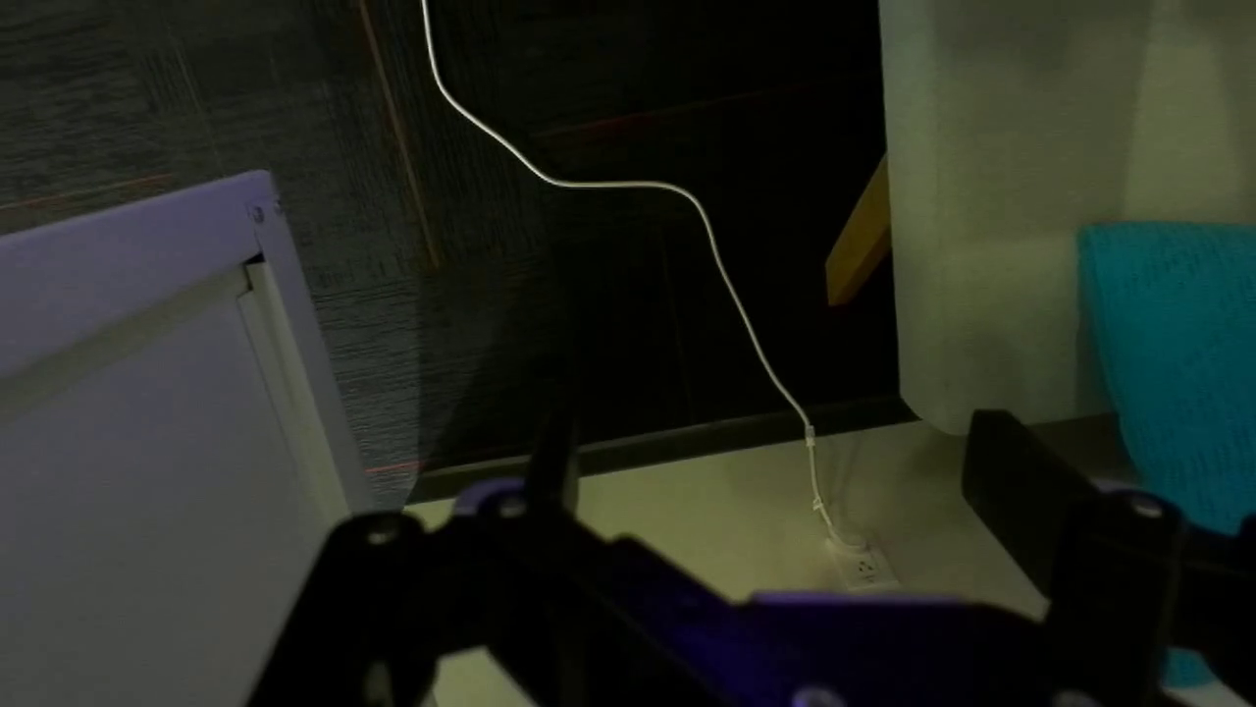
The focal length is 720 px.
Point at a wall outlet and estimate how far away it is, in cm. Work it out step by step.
Pixel: (865, 572)
Edge pixels: (839, 573), (883, 554)
Apparent span = √((883 - 839)² + (573 - 554)²) = 48 px
Physical span ≈ 7.1 cm
Distance from the camera = focal length · physical span / apparent span = 720 · 7.1 / 48 = 106.5 cm
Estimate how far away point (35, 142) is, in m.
1.25
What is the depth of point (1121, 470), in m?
1.04
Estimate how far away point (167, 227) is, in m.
0.28
